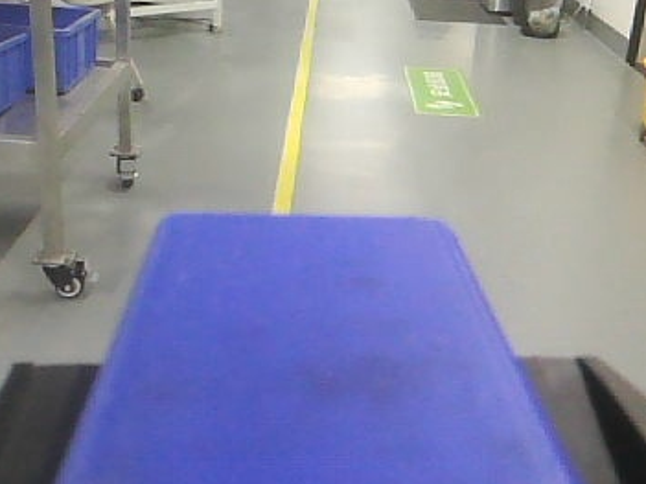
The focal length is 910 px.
(1) Tell me which of the spot at (380, 354) and the spot at (273, 192) is more distant from the lens.
Solution: spot at (273, 192)
(2) how much behind the spot at (534, 251) is the spot at (540, 118)
[metres] Round it. Number only.
Solution: 1.1
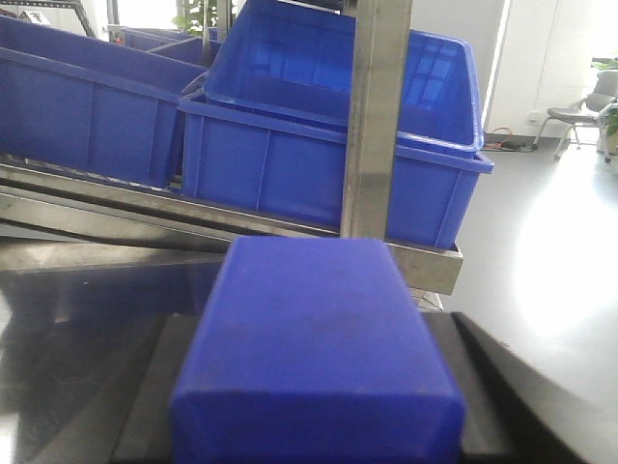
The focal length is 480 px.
(3) Tell me which of the bins at (291, 164) and the spot at (120, 354) is more distant from the lens.
Solution: bins at (291, 164)
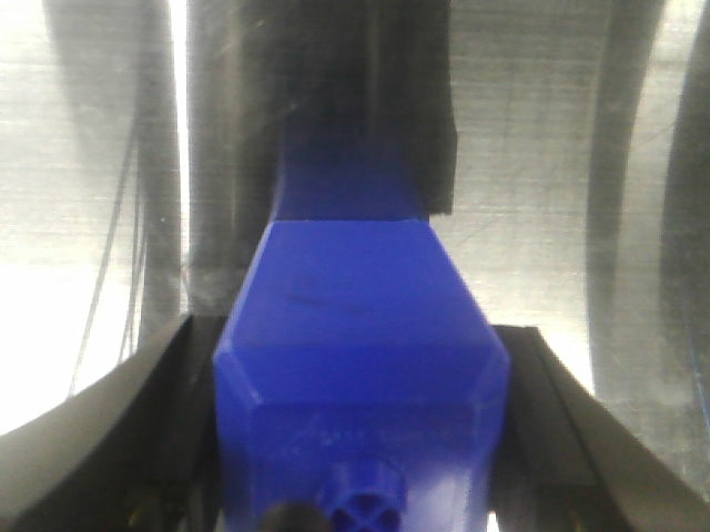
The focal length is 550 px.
(4) Tell me which of the spot at (436, 68) and the small round stud at (366, 513) is more distant from the lens.
Solution: spot at (436, 68)
